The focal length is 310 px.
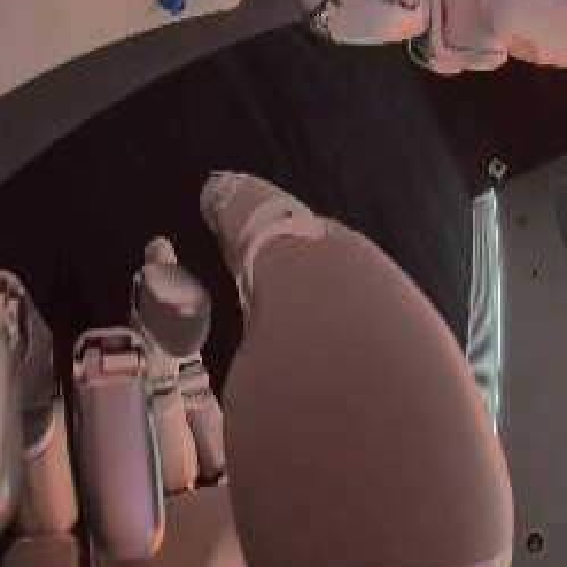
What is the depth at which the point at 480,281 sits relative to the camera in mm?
2218

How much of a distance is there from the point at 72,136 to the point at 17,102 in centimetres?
9.0

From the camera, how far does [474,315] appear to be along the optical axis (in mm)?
2100

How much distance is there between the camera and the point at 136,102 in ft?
1.097

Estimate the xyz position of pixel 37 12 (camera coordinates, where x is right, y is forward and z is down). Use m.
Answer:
(-0.144, 0.123, -0.137)

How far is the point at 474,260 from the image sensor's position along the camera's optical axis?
2.353 meters

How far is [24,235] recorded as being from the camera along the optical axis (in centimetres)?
23.1

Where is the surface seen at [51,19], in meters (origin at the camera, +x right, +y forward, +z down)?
(-0.145, 0.137, -0.142)

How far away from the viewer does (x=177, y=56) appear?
14.25 inches

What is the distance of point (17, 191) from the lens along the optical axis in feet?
0.735

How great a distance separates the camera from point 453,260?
6.215 feet

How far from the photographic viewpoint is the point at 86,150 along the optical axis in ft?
0.932

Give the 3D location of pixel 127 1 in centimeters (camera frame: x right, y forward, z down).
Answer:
(-11.7, 18.7, -18.3)
